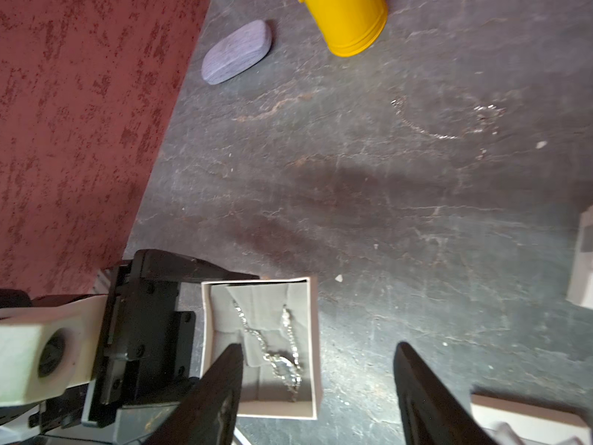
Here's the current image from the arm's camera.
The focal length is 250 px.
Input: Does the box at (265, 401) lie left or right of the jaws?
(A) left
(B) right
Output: (A)
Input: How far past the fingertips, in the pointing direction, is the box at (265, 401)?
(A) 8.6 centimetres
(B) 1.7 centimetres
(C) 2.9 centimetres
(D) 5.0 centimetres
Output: (C)
